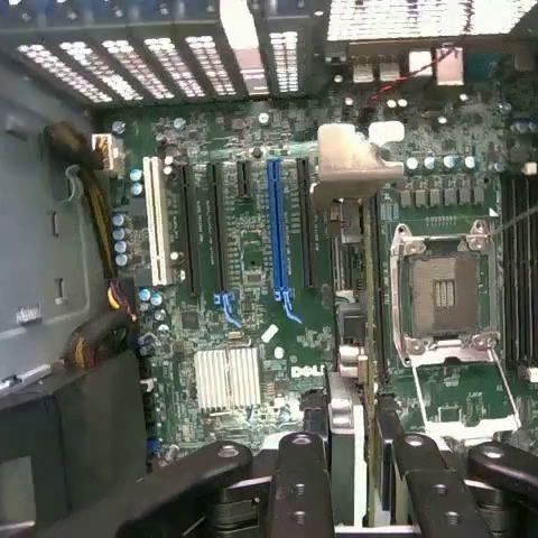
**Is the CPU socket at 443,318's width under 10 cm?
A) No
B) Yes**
B) Yes

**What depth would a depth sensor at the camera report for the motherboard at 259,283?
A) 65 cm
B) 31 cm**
B) 31 cm

